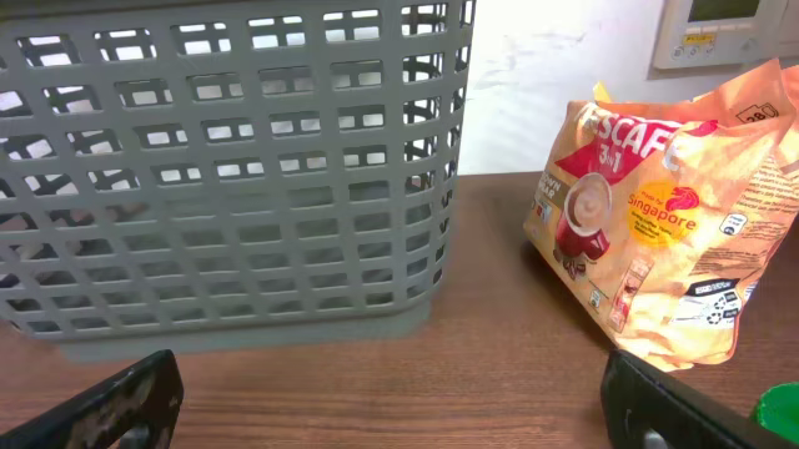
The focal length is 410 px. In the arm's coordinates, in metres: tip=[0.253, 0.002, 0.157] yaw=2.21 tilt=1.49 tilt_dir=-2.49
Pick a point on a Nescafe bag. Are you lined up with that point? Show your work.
Nescafe bag: pixel (661, 237)
Spot straight below the gripper: below the image
Offset right in the image ≈ 0.164 m
Offset up in the image ≈ 0.155 m
Image right, in the arm's axes = (cos(yaw), sin(yaw)) = (cos(2.21), sin(2.21)) = (-0.597, 0.803)
Image up, in the arm's axes = (-sin(yaw), cos(yaw)) = (-0.803, -0.597)
Move = offset right · image right + offset up · image up = 0.164 · (-0.597, 0.803) + 0.155 · (-0.803, -0.597) = (-0.222, 0.039) m
Goal = tip + move = (0.253, 0.002) + (-0.222, 0.039) = (0.031, 0.041) m
Length of the move = √((-0.222)² + 0.039²) = 0.225 m
Lined up (within 0.02 m)? 0.225 ≥ 0.02, so no
